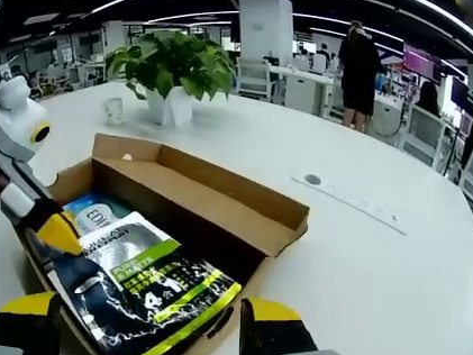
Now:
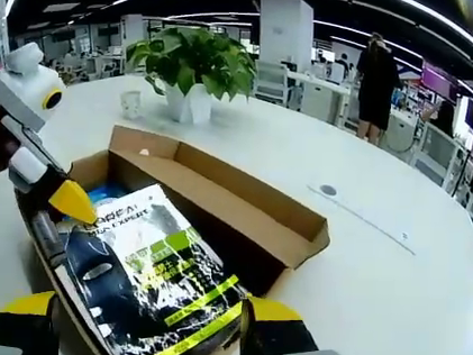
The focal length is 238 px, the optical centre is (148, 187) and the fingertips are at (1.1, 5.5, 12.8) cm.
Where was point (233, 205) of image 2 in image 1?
[214, 201]
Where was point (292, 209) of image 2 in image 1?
[274, 201]
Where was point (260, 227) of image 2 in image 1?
[241, 220]
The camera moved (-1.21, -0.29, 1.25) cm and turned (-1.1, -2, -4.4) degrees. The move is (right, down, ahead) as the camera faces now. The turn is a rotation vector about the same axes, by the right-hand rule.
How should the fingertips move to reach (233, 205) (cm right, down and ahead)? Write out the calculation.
Same point in image 1: (214, 201)
Lens distortion: too large to triangulate
Estimated depth ≈ 30.7 cm
Right of the camera ≈ 11.4 cm
Down from the camera ≈ 2.4 cm
From the fingertips = (right, down, depth) - fingertips = (11.4, 2.4, 30.7) - (1.1, 5.5, 12.8) = (10.3, -3.1, 17.9) cm
Is that point where the fingertips would close? no
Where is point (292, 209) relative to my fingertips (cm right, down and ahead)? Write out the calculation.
Same point in image 1: (274, 201)
Lens distortion: too large to triangulate
Estimated depth ≈ 29.4 cm
Right of the camera ≈ 20.6 cm
Down from the camera ≈ 3.2 cm
From the fingertips = (right, down, depth) - fingertips = (20.6, 3.2, 29.4) - (1.1, 5.5, 12.8) = (19.5, -2.3, 16.6) cm
Is that point where the fingertips would close? no
